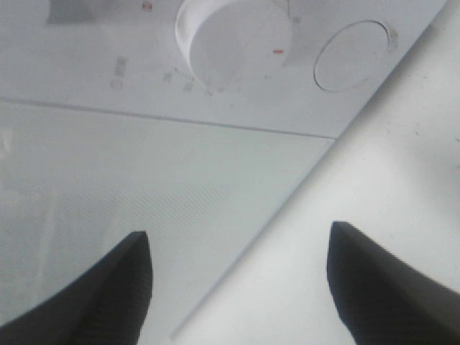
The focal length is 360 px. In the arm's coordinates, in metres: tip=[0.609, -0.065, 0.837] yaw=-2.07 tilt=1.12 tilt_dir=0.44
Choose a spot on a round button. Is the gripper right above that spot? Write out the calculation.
Round button: at (351, 53)
Where the gripper would land: (414, 246)
Gap right in the picture ≈ 0.015 m, ignoring height (the point only appears left of the landing spot because of the viewpoint)
Gap up in the picture ≈ 0.079 m
Picture right, in the arm's axes = (cos(yaw), sin(yaw)) = (cos(-2.07), sin(-2.07)) = (-0.479, -0.878)
Picture up, in the arm's axes = (-sin(yaw), cos(yaw)) = (0.878, -0.479)
Move = gap right × picture right + gap up × picture up = 0.015 × (-0.479, -0.878) + 0.079 × (0.878, -0.479) = (0.062, -0.051) m
Goal = tip + move = (0.609, -0.065) + (0.062, -0.051) = (0.671, -0.116) m
Distance to move = √(0.062² + (-0.051)²) = 0.080 m
Lined up (within 0.02 m)? 0.080 ≥ 0.02, so no
